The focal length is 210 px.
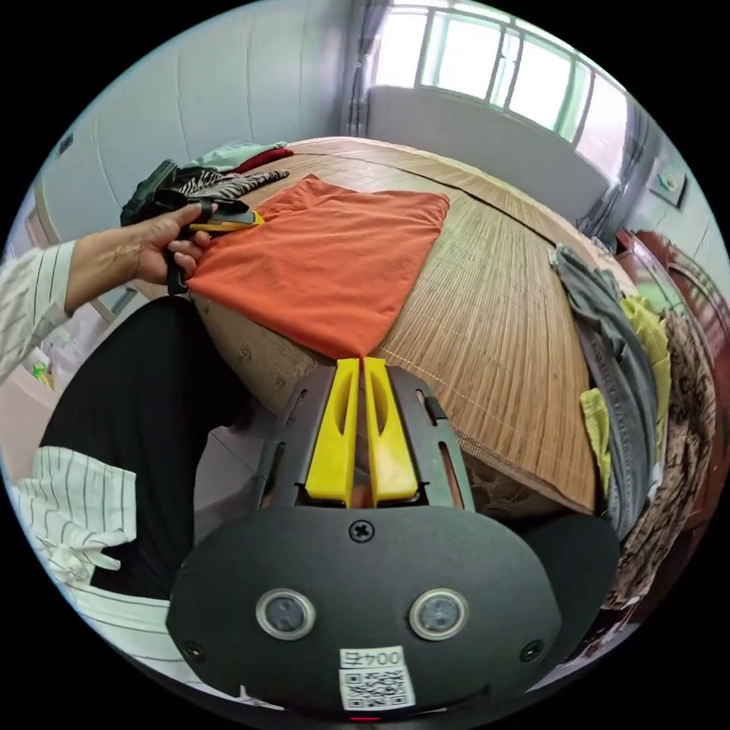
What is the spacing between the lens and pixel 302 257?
209 millimetres

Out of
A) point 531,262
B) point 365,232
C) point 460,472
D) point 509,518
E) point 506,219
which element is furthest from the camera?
point 506,219

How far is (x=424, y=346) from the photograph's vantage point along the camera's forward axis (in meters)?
0.194

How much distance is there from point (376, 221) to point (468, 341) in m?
0.221

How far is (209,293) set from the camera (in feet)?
0.579

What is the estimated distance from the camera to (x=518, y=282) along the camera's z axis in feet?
0.932

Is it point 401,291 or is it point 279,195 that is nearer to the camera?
point 401,291

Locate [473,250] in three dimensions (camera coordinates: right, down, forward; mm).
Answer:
(184, -205, 304)

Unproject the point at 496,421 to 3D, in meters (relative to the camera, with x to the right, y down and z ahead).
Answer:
(0.118, 0.047, 0.168)

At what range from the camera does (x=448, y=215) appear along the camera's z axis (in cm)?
36.3

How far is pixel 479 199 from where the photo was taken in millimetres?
477

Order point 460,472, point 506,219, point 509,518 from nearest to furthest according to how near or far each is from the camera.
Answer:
1. point 460,472
2. point 509,518
3. point 506,219

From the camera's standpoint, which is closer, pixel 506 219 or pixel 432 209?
pixel 432 209

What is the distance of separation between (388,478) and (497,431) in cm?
15.1

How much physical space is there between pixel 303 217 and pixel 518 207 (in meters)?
0.849

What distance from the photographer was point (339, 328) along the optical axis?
175 millimetres

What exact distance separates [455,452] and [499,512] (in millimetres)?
204

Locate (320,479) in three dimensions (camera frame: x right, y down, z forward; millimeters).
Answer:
(-15, 35, 62)

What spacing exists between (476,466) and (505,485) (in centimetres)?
4.2

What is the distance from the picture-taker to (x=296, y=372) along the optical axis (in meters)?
0.191

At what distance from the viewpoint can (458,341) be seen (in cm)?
20.3

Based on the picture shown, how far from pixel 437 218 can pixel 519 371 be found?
0.277 m
